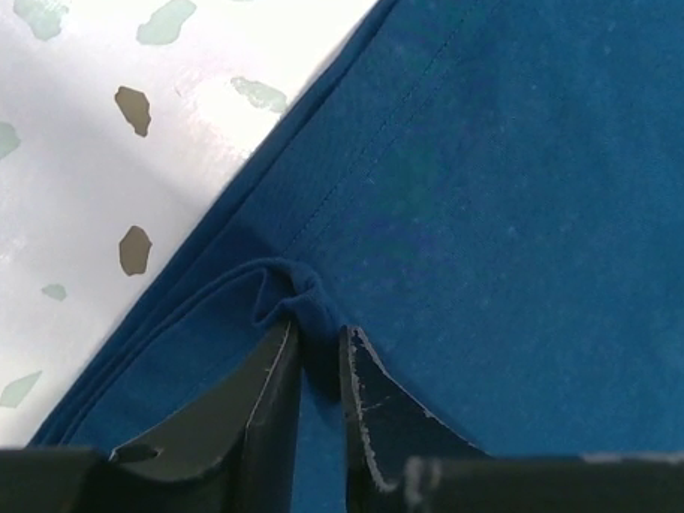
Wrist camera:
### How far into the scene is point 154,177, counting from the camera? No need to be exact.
It's about 16 cm away.

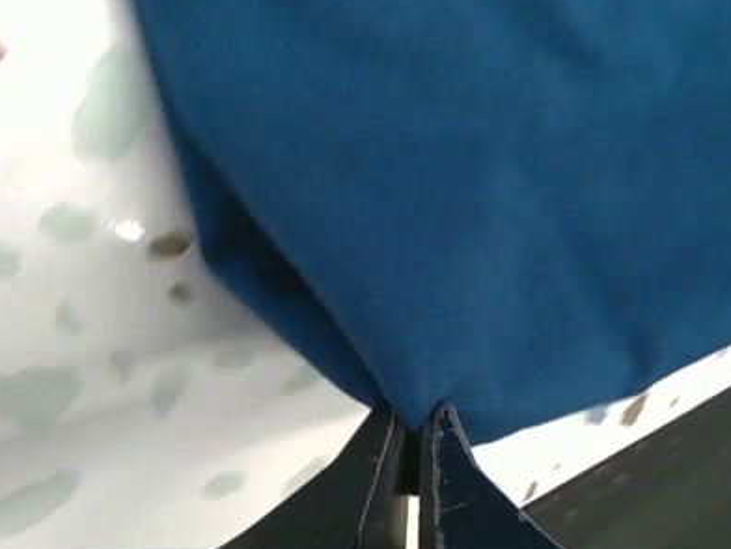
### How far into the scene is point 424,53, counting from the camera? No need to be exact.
It's about 20 cm away.

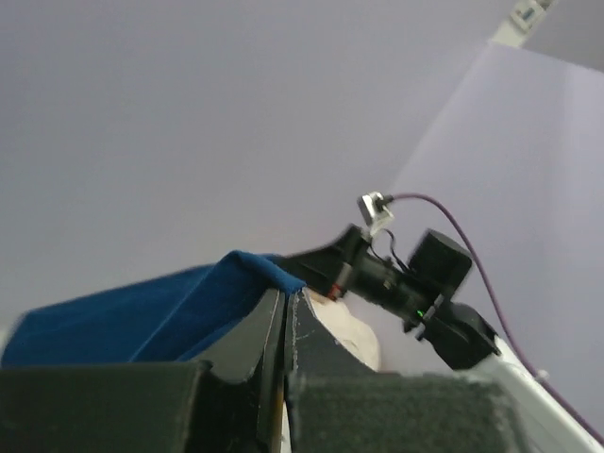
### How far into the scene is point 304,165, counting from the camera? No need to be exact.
It's about 82 cm away.

